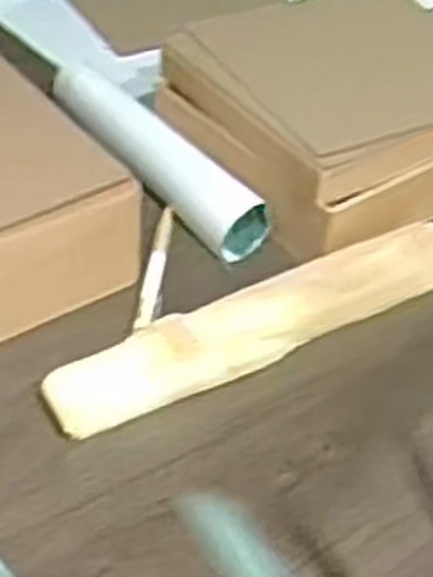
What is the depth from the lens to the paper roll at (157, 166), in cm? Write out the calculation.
Edge pixels: (55, 74), (260, 245)
True size across the line of sight ~ 19.3 cm
Size in the image = sqrt((260 - 55)**2 + (245 - 74)**2) = 267 px
Focal length ~ 1020 px
Distance from the camera = focal length * true size / size in the image = 1020 * 19.3 / 267 = 73.7 cm
